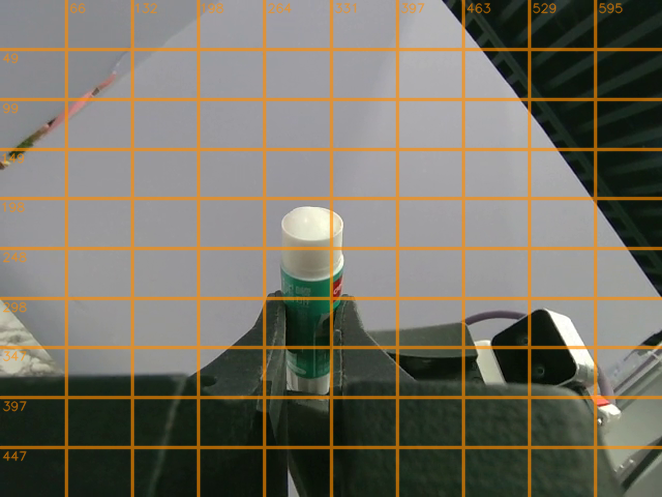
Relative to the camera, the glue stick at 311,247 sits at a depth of 0.114 meters.
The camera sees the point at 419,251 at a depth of 0.748 meters.
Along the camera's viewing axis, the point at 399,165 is 0.738 meters out.
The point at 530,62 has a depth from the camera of 2.288 meters.
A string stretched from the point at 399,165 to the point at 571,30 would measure 1.834 meters.
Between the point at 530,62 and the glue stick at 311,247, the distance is 2.676 meters.
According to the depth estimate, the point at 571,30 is 1.944 meters from the camera.
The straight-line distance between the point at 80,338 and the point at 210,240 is 0.299 meters.
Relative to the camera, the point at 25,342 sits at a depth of 0.668 meters.
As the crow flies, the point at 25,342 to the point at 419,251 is 0.694 meters.
